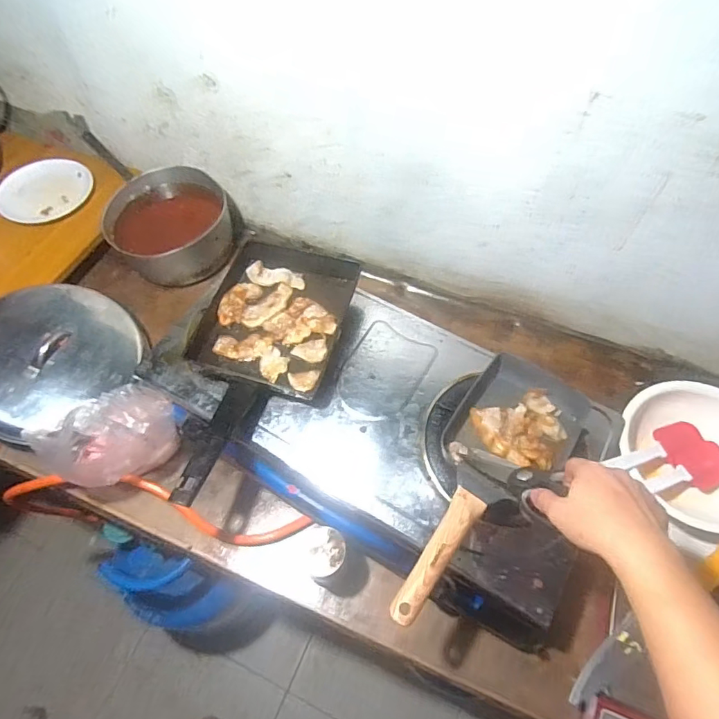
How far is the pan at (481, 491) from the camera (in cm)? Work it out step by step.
Edges: (549, 375), (394, 622)
True size ≈ 36.7 cm
Apparent size = √((549 - 394)² + (622 - 375)²) = 292 px
Focal length ≈ 480 px
Depth = focal length × true size / apparent size = 480 × 36.7 / 292 = 60.3 cm
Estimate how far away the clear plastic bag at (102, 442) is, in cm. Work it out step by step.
Edges: (41, 465), (174, 410)
True size ≈ 20.6 cm
Apparent size = √((174 - 41)² + (465 - 410)²) = 144 px
Depth = focal length × true size / apparent size = 480 × 20.6 / 144 = 68.7 cm
